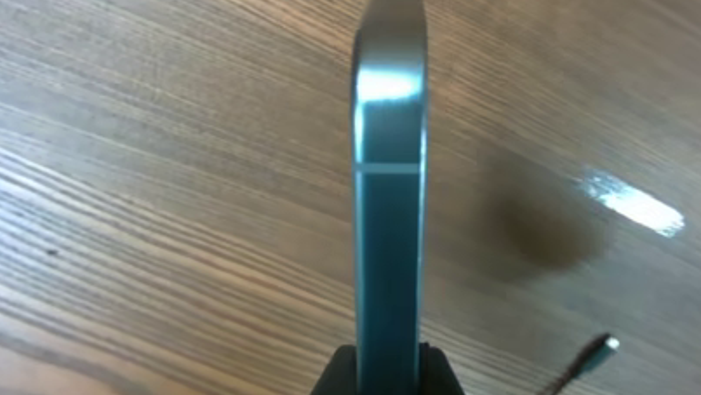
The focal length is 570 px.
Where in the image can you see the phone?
[390,160]

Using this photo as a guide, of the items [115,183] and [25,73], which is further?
[115,183]

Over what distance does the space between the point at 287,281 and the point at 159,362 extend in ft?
0.324

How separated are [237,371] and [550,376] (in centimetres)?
21.6

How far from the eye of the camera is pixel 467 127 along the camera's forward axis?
0.318 meters

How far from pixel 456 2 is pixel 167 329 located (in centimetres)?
25.6

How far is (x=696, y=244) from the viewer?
361 mm

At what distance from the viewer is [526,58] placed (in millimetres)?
305

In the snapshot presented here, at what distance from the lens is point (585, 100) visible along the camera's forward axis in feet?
1.040

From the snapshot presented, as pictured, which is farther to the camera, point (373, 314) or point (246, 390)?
point (246, 390)

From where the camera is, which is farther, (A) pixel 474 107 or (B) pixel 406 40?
(A) pixel 474 107

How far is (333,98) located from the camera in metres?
0.306

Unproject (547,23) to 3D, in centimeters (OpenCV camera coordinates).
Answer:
(10.8, -9.6, 29.9)

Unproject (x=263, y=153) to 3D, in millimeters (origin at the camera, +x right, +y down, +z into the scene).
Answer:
(-48, -24, 316)

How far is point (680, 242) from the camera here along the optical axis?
1.179 ft

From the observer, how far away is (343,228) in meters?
0.337

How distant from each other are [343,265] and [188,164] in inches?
4.24

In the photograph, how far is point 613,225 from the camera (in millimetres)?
350
